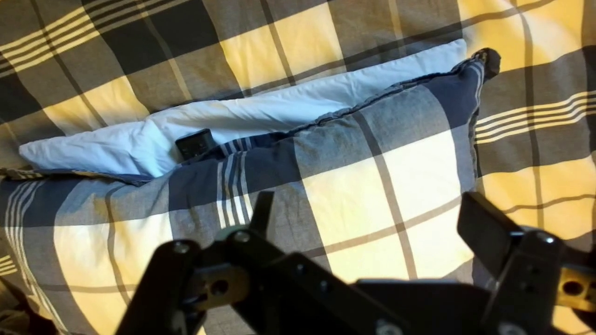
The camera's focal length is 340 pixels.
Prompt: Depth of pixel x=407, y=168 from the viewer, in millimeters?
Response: 336

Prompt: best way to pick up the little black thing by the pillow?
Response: pinch it gently by its sides

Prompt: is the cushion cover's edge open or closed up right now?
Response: open, insert showing

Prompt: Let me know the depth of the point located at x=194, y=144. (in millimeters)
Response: 477

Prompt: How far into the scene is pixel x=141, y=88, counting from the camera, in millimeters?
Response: 507

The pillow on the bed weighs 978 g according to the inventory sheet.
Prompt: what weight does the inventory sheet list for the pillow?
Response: The inventory sheet lists the pillow at 978 g.

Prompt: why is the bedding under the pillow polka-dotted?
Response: It isn't polka-dotted, the bedding has a plaid pattern.

